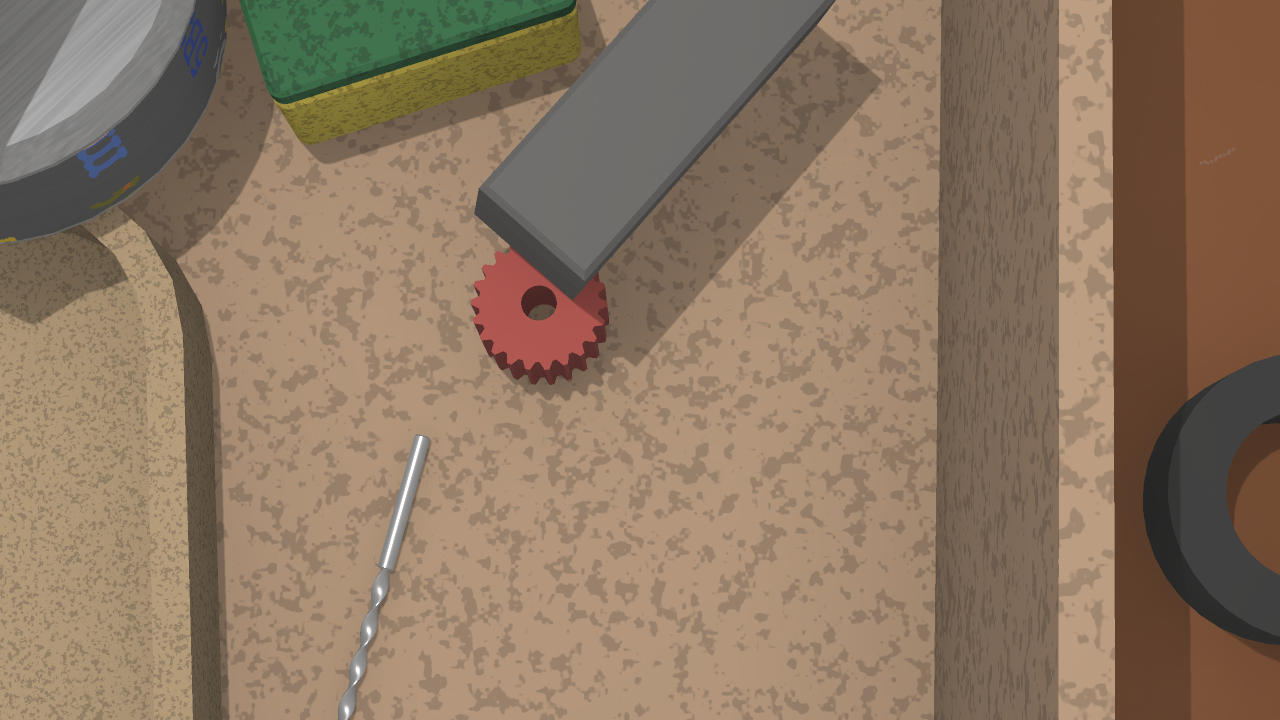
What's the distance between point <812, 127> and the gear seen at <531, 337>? roughly 7.3 centimeters
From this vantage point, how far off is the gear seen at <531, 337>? roughly 37.1 centimeters
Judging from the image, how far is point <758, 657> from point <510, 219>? roughly 9.7 centimeters
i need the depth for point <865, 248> roughly 39.2 centimeters
